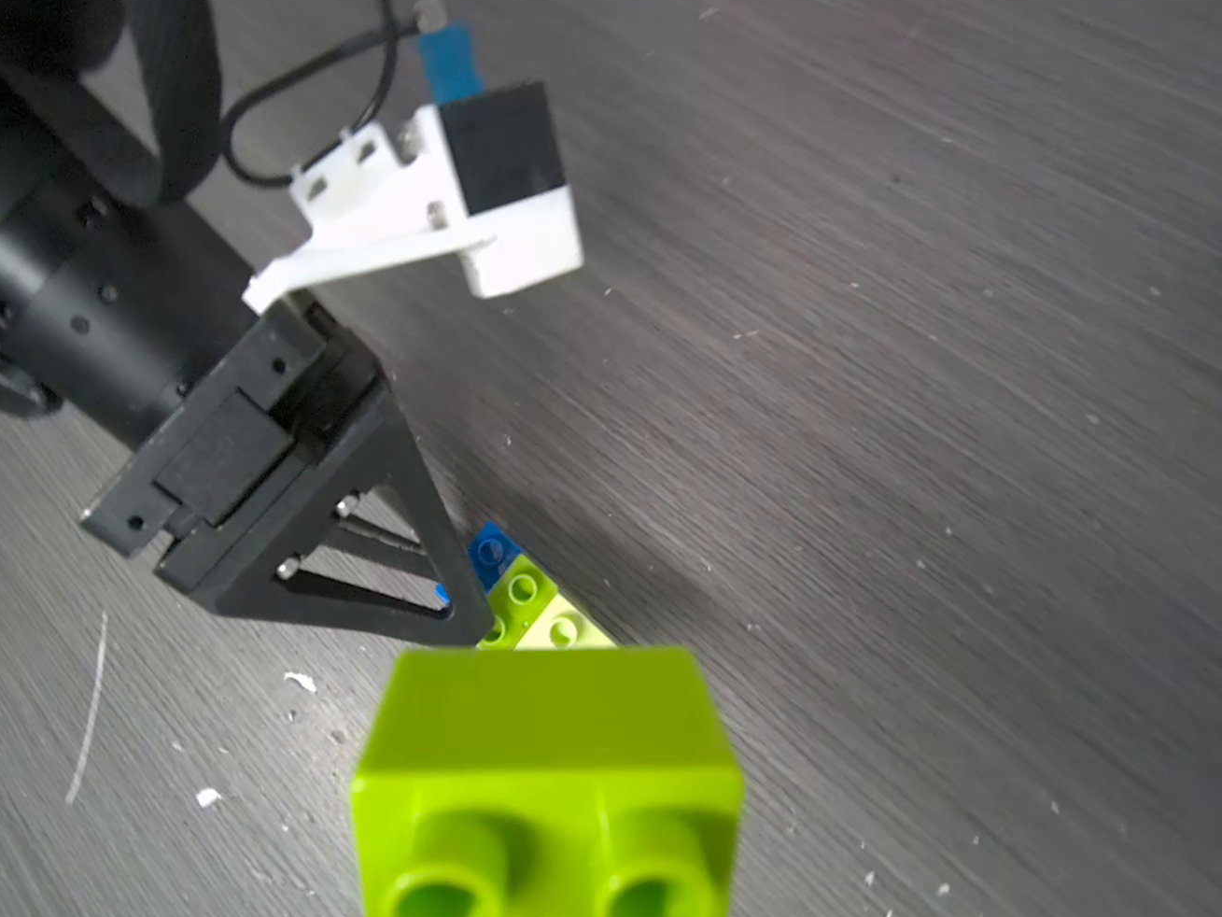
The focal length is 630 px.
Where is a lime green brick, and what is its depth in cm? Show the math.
Pixel: (548, 785)
Endpoints: (361, 869), (732, 869)
Apparent size = 732 - 361 = 371 px
True size ~ 3.5 cm
Distance from the camera = focal length * true size / apparent size = 630 * 3.5 / 371 = 5.9 cm
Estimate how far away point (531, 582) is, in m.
0.21
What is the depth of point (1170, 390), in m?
0.20
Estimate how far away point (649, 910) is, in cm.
5.8
